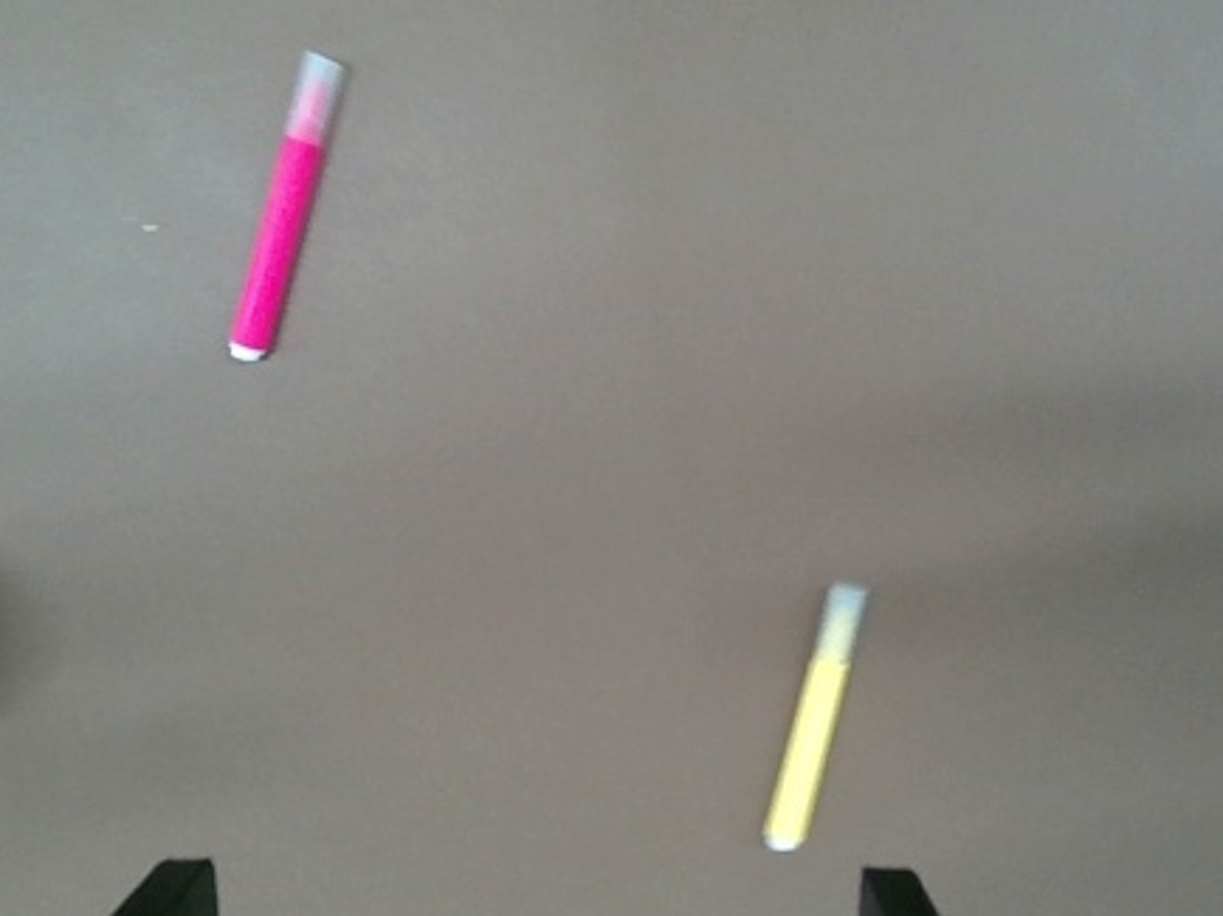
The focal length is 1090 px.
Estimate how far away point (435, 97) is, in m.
0.46
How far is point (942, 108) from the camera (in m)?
0.46
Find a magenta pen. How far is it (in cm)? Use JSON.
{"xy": [317, 88], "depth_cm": 46.2}
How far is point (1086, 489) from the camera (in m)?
0.49
